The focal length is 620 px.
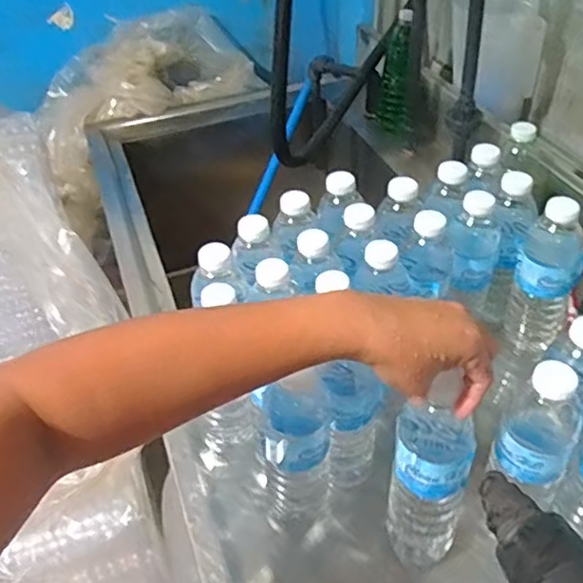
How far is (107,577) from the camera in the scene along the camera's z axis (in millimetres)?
783

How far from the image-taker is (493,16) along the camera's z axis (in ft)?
3.37

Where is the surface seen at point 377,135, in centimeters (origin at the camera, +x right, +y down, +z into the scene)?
(16.8, -30.6, 120.5)

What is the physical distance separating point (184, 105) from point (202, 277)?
0.80 meters

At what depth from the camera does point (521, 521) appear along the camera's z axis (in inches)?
16.38

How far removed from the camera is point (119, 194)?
1.08 m

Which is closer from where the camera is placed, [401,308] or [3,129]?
[401,308]

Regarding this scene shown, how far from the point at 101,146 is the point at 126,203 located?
0.30 meters

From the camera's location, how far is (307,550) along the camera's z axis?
2.024 feet

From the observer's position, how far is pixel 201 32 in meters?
1.37

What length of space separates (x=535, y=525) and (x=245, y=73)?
3.978ft

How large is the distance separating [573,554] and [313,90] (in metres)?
1.05

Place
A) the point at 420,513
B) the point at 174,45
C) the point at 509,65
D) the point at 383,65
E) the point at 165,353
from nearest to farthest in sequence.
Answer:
1. the point at 165,353
2. the point at 420,513
3. the point at 509,65
4. the point at 383,65
5. the point at 174,45

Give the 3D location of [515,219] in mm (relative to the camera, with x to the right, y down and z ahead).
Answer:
(244, -79, 677)

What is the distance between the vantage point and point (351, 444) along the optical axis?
0.64m

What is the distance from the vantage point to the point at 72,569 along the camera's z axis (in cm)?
75.1

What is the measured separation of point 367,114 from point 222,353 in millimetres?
952

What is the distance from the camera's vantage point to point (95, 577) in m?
0.77

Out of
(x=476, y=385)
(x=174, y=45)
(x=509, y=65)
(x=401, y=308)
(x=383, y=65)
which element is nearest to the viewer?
(x=401, y=308)

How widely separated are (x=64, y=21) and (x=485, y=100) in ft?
2.98

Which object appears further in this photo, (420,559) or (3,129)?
(3,129)

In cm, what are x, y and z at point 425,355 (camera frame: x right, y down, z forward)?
(8.9, 4.2, 41.3)

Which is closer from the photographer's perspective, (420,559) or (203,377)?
(203,377)
